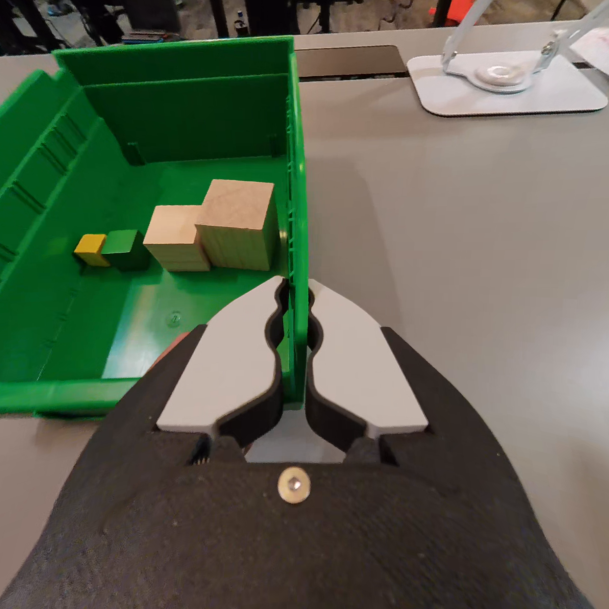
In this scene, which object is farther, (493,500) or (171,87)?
(171,87)

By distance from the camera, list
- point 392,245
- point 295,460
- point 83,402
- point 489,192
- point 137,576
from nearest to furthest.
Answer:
point 137,576 → point 83,402 → point 295,460 → point 392,245 → point 489,192

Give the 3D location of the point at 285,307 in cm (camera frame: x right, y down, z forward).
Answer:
(-0.9, 0.1, 12.5)

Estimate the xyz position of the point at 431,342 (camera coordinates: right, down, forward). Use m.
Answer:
(0.094, 0.028, 0.205)

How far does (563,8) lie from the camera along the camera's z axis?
7.201 ft

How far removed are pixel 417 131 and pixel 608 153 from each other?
20.3 centimetres

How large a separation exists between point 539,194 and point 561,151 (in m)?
0.09

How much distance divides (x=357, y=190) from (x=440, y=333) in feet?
0.55

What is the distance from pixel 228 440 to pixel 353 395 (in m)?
0.03

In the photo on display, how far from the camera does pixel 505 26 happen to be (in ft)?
1.54

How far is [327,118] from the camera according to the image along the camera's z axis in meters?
0.35

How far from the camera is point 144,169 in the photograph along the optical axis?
303 mm

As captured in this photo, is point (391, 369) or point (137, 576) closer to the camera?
point (137, 576)

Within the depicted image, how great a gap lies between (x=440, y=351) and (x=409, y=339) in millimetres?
23

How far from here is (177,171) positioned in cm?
30.1

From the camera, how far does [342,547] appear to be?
4.3 cm

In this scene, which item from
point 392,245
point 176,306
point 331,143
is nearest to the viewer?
point 176,306

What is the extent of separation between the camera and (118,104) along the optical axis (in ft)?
0.85

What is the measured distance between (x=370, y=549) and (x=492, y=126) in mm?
445

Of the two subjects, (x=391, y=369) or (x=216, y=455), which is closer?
(x=216, y=455)

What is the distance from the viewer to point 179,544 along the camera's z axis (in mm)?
43

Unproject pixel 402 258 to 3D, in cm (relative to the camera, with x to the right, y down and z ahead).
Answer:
(8.7, -4.1, 24.2)

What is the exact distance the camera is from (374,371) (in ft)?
0.25
